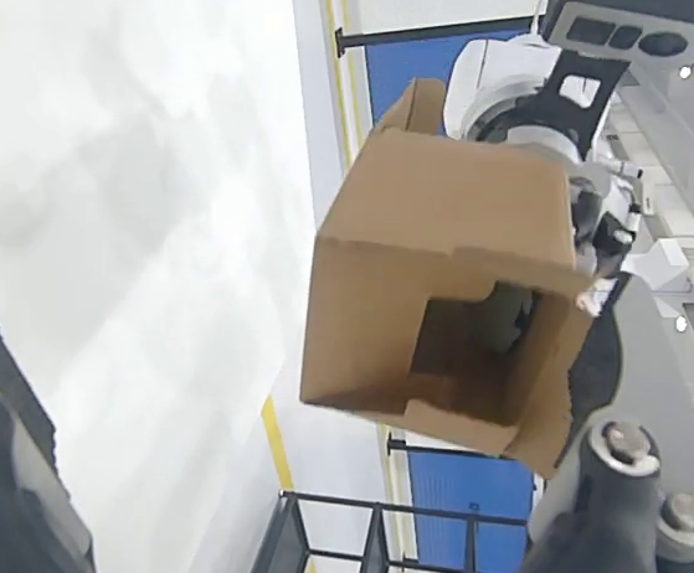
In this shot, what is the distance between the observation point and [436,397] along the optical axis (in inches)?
8.78

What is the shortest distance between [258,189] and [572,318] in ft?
1.492

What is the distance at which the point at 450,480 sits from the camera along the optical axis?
3946mm

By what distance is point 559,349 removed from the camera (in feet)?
0.627

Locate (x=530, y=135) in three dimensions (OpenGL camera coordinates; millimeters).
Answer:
(95, 78, -309)

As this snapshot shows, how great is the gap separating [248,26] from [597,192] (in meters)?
0.394

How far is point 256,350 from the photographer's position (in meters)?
0.615

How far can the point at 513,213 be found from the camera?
20.4 cm

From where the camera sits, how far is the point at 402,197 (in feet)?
0.676

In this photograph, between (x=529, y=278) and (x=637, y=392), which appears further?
(x=529, y=278)

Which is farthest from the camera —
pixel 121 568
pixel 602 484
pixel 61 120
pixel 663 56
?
pixel 121 568

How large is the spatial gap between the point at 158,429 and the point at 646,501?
0.395 m

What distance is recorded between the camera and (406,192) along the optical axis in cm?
20.9

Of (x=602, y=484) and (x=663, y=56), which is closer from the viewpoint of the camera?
(x=602, y=484)

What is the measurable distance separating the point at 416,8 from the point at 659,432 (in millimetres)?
3133

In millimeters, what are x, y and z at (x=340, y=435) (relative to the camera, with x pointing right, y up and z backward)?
(-35, -780, -3168)

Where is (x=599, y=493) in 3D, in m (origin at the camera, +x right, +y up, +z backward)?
(0.033, -0.027, -0.080)

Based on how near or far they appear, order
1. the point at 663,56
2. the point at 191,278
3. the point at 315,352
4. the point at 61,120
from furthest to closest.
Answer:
the point at 191,278 → the point at 61,120 → the point at 663,56 → the point at 315,352

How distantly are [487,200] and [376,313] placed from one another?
55mm

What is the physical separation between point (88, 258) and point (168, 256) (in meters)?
0.093

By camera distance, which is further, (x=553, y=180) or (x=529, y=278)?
(x=553, y=180)

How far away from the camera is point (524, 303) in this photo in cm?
22.5

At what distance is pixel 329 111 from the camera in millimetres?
3140
